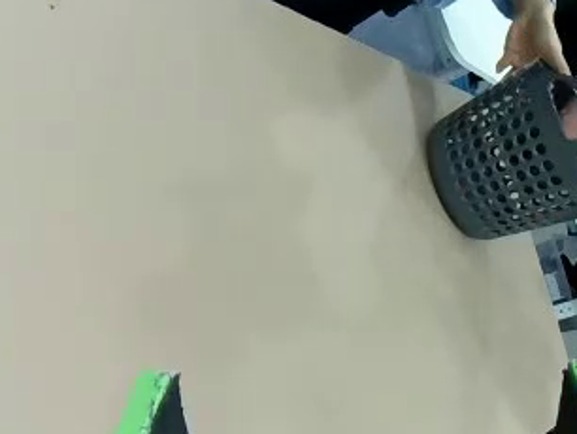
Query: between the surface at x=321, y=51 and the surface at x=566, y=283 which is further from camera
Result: Of the surface at x=321, y=51 and the surface at x=566, y=283, the one sitting further away is the surface at x=566, y=283.
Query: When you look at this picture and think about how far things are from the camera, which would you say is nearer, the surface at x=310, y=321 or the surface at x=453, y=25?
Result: When the surface at x=310, y=321 and the surface at x=453, y=25 are compared by distance to the camera, the closer is the surface at x=310, y=321.
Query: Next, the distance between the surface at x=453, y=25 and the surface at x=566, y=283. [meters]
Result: The distance separating the surface at x=453, y=25 and the surface at x=566, y=283 is roughly 1.347 m.
